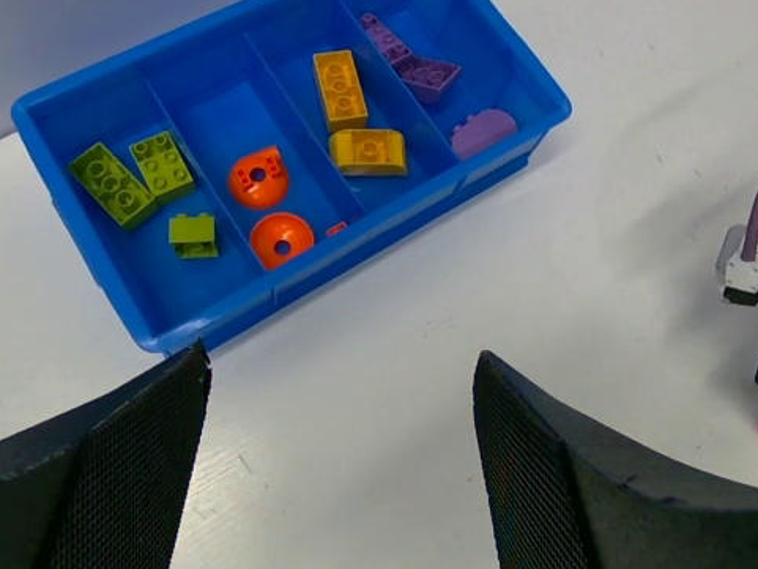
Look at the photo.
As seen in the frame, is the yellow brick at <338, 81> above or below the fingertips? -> above
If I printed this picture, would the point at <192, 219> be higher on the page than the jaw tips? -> yes
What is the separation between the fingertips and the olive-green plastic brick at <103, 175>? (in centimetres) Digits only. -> 37.4
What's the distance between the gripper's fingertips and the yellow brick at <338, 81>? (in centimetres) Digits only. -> 40.0
